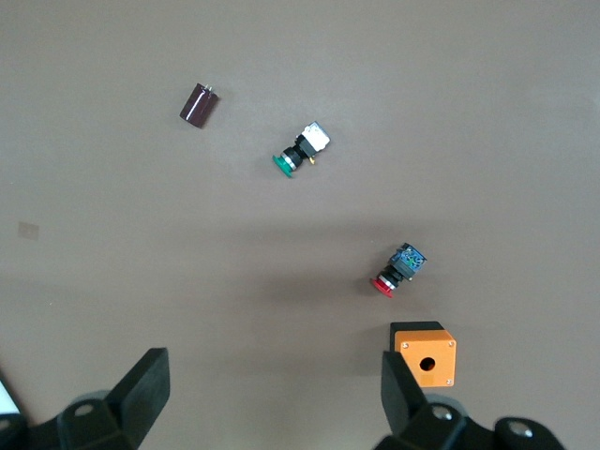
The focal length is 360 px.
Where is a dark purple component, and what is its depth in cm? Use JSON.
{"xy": [202, 98], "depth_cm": 48.0}
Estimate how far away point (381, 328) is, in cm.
56.1
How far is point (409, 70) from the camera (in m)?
0.49
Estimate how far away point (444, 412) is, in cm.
10.3
